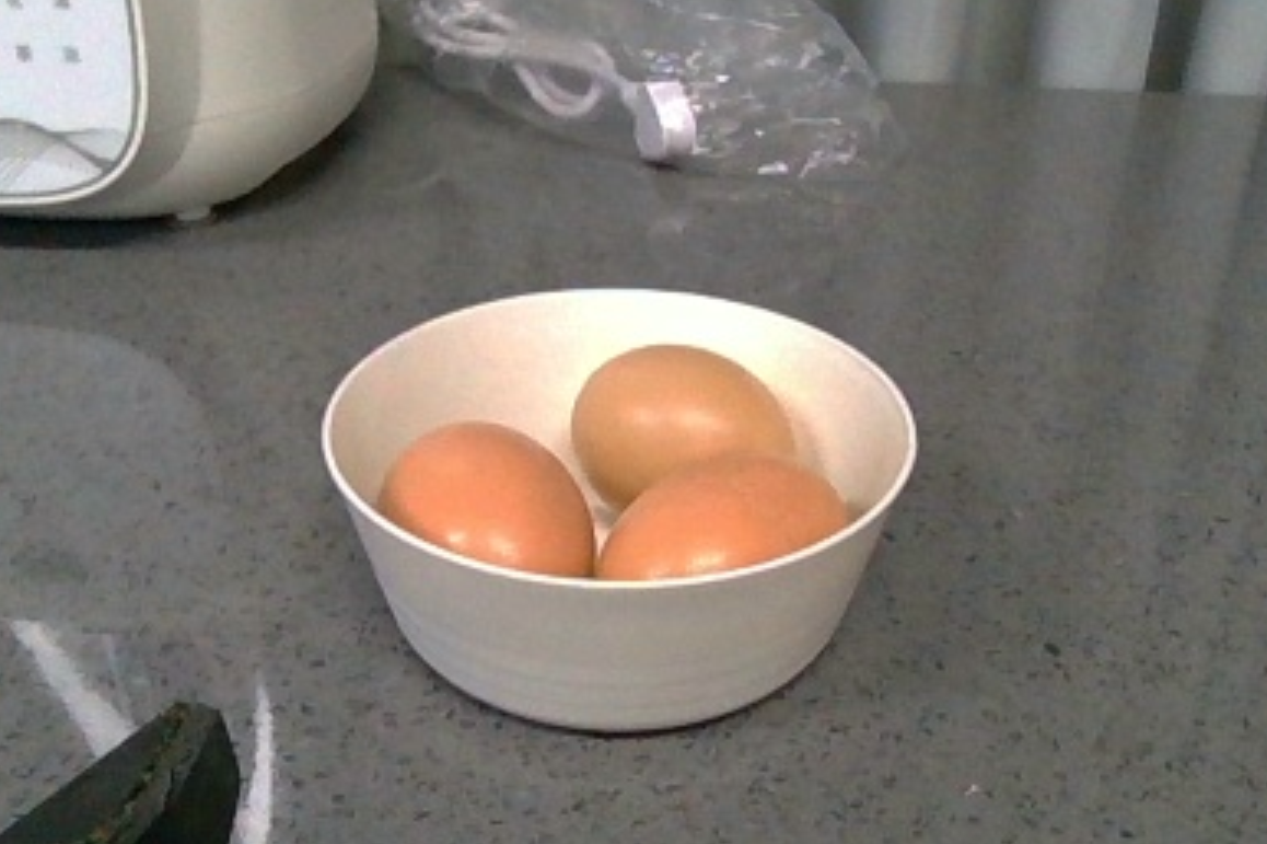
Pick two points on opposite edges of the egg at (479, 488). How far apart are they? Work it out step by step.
Real size: about 4.2 cm
Endpoints: (396, 461), (593, 526)
Size in pixels = sqrt((593 - 396)^2 + (526 - 461)^2) = 207 px
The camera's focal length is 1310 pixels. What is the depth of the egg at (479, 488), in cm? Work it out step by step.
Depth = focal length * real size / size in pixels = 1310 * 4.2 / 207 = 26.6 cm
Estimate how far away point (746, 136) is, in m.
0.54
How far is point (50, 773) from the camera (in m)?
0.24
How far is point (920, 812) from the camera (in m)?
0.24
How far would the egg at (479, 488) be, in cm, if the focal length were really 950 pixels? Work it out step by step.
Depth = focal length * real size / size in pixels = 950 * 4.2 / 207 = 19.3 cm
